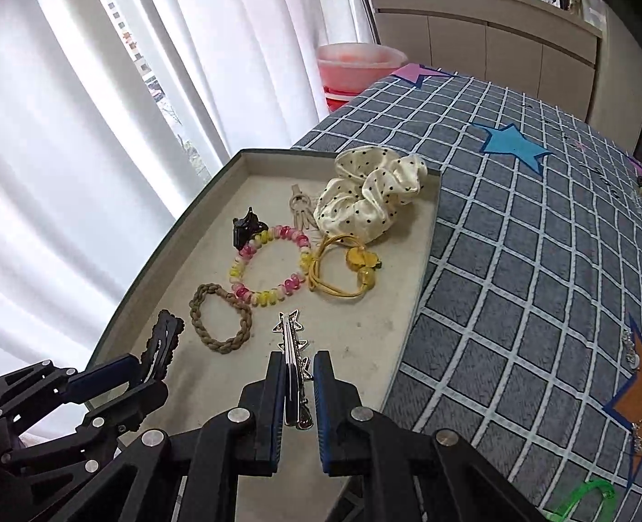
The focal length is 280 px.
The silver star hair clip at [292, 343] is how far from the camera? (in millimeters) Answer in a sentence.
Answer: The silver star hair clip at [292, 343] sits 129 mm from the camera.
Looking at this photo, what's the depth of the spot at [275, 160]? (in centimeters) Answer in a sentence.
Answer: The spot at [275, 160] is at a depth of 28.1 cm.
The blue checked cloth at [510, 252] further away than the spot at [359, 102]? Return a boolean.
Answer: false
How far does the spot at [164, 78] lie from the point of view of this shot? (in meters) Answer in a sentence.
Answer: The distance from the camera to the spot at [164, 78] is 0.468 m.
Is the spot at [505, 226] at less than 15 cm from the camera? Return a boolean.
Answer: false
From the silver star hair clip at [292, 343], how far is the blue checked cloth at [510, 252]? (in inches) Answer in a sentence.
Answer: The blue checked cloth at [510, 252] lies at a distance from the silver star hair clip at [292, 343] of about 7.6 in.
